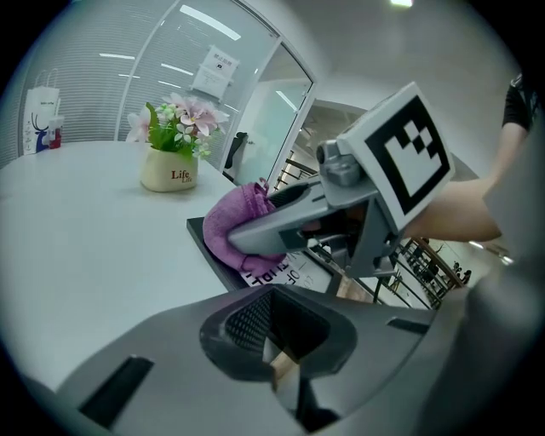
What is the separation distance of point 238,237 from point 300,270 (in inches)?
4.11

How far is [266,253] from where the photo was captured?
0.123 metres

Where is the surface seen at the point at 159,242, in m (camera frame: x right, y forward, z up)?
(-0.132, 0.121, -0.027)

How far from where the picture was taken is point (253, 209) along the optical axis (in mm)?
129

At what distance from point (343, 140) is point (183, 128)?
20.9cm

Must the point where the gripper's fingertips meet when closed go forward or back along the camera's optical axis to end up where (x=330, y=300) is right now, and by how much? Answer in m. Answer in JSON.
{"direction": "back", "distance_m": 0.055}

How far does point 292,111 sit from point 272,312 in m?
2.511

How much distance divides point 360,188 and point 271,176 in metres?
2.226

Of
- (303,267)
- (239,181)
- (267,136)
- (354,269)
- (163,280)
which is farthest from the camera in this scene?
(239,181)

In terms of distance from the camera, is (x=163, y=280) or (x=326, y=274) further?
(x=326, y=274)

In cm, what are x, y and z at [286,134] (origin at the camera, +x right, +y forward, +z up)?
(23.6, 188.9, 141.3)

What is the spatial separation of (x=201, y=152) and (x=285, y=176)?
2.428 metres

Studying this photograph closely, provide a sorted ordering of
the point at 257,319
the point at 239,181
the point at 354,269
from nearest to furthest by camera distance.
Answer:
the point at 257,319, the point at 354,269, the point at 239,181

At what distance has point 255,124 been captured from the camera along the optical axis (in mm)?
2238

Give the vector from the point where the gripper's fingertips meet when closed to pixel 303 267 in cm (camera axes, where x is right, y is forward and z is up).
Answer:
(3.9, 7.3, -1.9)

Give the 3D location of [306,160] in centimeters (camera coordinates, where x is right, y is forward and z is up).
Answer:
(117.3, 404.4, 199.9)

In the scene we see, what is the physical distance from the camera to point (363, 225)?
0.084 meters

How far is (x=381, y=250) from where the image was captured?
92mm

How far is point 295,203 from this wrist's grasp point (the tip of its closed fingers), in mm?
70

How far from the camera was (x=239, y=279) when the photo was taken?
121 mm

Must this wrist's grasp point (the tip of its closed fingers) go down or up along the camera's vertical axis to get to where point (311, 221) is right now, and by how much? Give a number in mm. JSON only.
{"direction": "up", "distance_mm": 51}

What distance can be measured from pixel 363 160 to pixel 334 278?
181mm

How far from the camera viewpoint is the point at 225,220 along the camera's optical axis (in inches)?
5.17

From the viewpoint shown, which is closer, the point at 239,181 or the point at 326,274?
the point at 326,274

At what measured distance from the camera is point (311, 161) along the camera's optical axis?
402.5cm

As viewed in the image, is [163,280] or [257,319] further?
[163,280]

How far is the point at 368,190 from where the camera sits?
2.91 inches
